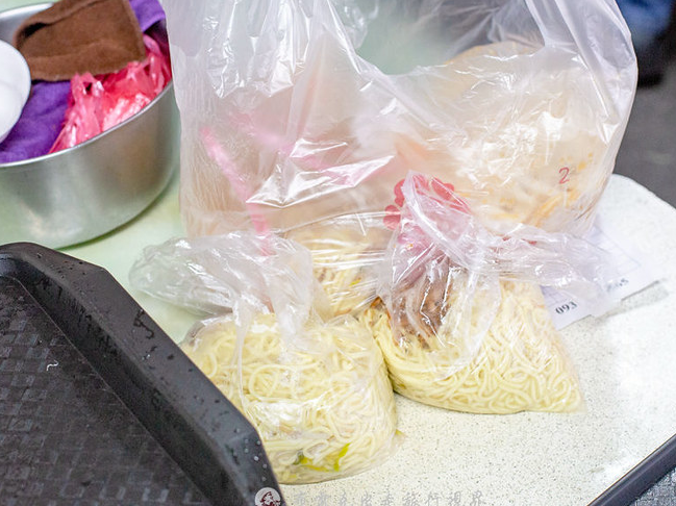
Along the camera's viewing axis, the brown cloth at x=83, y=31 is 114.4 centimeters out.
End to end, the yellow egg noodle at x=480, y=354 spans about 13.3 centimeters.
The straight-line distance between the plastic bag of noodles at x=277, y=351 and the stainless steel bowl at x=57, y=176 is 23.6 centimeters.
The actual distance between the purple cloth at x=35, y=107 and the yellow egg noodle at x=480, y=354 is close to 41.5 centimeters.
